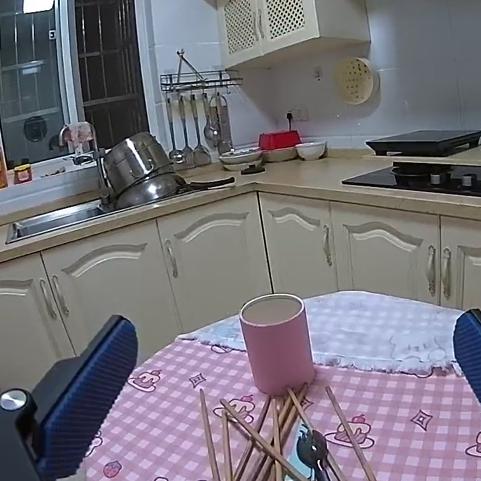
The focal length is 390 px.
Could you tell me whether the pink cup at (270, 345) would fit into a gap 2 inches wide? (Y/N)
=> N
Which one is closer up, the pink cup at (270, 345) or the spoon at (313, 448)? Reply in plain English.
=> Closer: the spoon
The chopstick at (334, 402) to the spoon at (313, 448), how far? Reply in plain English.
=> Just about 3.3 inches.
